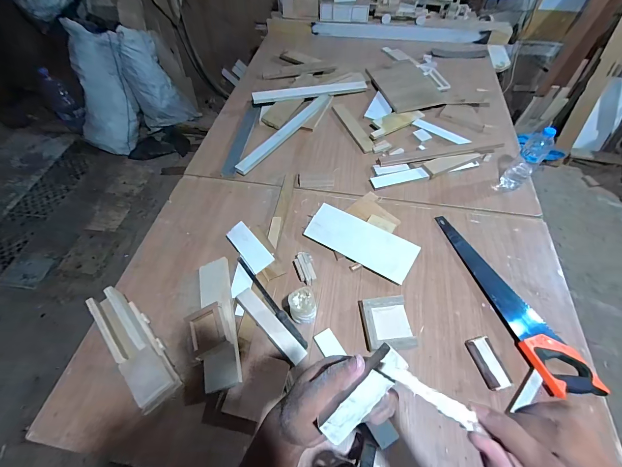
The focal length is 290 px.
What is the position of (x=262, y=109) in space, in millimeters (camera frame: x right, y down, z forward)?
(-204, -523, 1203)

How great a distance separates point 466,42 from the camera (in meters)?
1.568

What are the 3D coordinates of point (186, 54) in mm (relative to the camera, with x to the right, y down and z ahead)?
(-1006, -1448, 2313)

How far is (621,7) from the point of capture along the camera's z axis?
69.04 inches

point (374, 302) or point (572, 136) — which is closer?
point (374, 302)

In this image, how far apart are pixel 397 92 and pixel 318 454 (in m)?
1.319

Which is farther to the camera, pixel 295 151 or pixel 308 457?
pixel 295 151

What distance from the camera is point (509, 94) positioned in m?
2.246

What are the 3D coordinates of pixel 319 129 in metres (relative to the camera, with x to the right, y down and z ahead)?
(0.033, -0.424, 1.158)

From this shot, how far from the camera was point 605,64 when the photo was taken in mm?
1875

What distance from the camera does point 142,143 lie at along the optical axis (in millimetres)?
2156

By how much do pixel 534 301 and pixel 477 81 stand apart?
3.368 ft

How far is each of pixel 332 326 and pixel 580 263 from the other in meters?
1.769

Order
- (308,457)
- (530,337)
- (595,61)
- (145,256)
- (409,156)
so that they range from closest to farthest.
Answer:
1. (308,457)
2. (530,337)
3. (145,256)
4. (409,156)
5. (595,61)

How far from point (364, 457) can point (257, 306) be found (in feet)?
1.255

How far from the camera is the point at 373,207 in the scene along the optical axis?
0.897 metres

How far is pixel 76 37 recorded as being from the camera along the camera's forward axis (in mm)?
1790

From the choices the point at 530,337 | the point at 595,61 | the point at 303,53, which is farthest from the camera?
the point at 595,61

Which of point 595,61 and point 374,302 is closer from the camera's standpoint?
point 374,302

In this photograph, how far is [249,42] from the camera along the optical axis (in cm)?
226.6

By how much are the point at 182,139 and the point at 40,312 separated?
1391 millimetres

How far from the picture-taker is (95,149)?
7.193ft

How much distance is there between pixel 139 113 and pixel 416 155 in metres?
2.186
